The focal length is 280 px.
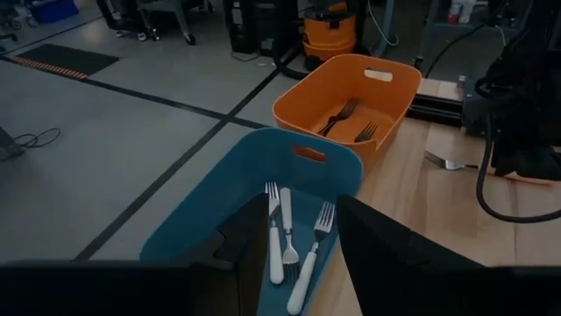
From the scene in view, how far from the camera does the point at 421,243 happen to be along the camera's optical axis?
67mm

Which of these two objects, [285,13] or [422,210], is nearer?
[422,210]

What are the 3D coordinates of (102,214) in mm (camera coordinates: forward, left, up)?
(1599, 1025, -307)

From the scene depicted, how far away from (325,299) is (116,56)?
12.458ft

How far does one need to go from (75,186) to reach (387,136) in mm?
1991

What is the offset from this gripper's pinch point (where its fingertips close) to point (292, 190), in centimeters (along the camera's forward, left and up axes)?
(38.2, -0.7, -3.3)

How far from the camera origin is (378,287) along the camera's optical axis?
0.073 meters

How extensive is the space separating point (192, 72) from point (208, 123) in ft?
3.112

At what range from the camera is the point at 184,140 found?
2049 millimetres

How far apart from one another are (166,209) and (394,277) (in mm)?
1693

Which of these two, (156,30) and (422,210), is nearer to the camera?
(422,210)

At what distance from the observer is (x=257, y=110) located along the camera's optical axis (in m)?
2.265

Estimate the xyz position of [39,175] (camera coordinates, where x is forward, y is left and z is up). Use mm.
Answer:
(1880, 1631, -103)

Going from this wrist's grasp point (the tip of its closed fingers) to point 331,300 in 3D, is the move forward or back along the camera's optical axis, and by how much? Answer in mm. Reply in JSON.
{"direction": "forward", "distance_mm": 253}

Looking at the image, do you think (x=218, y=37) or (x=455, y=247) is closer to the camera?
(x=455, y=247)

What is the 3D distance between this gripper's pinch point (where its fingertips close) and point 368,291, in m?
0.038

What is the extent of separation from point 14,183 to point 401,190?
7.823ft

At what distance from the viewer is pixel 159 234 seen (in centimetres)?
32.2

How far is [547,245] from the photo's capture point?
15.41 inches

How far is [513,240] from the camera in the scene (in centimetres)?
40.0

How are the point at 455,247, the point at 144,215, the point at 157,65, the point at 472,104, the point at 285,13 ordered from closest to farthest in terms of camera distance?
1. the point at 455,247
2. the point at 472,104
3. the point at 144,215
4. the point at 285,13
5. the point at 157,65

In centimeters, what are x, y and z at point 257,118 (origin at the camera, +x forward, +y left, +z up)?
(217.1, 19.2, 31.8)

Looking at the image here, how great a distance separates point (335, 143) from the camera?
1.318ft

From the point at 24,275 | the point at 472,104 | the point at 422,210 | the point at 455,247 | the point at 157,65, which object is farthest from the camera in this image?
the point at 157,65

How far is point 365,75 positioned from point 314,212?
0.332 meters

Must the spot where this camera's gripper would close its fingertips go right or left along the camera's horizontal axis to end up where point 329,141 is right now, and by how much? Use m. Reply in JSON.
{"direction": "right", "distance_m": 0.057}

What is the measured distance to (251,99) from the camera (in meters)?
2.383
